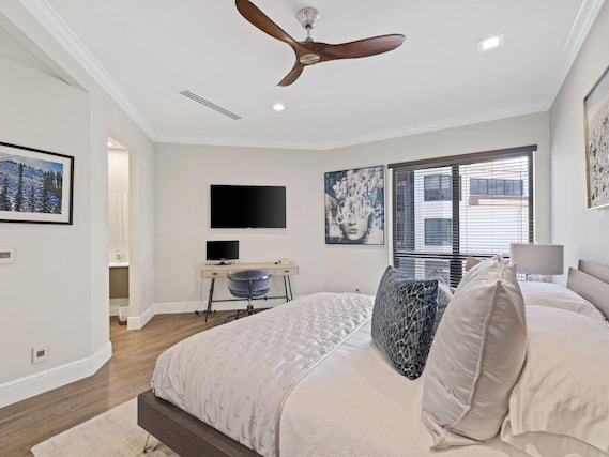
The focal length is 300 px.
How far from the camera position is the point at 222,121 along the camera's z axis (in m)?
3.94

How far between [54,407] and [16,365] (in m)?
0.43

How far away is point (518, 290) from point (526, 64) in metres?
2.65

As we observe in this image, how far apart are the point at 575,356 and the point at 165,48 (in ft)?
9.82

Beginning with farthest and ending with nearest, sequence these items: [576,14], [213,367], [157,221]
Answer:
[157,221]
[576,14]
[213,367]

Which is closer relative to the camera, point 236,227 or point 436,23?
point 436,23

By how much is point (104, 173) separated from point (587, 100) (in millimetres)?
3967

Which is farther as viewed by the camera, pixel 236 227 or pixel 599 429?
pixel 236 227

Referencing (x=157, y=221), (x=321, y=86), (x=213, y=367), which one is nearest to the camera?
(x=213, y=367)

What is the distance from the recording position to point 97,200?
2.78m

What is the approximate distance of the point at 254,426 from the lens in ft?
3.93

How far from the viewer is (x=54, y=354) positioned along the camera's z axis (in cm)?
237

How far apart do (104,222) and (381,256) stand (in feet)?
11.5

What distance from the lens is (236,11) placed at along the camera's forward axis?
78.3 inches

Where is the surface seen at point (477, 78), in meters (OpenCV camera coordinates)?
(1.66, -1.43, 2.91)

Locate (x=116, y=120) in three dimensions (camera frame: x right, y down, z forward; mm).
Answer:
(-1979, -1136, 3136)

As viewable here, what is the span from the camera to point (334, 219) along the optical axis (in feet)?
15.8

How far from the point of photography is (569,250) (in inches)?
102

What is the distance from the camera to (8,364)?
7.00 ft

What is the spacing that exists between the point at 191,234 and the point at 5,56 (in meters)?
2.79

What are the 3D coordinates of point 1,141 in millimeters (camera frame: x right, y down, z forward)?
(-2163, -619, 2119)

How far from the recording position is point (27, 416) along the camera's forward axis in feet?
6.53

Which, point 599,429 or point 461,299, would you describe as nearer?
point 599,429
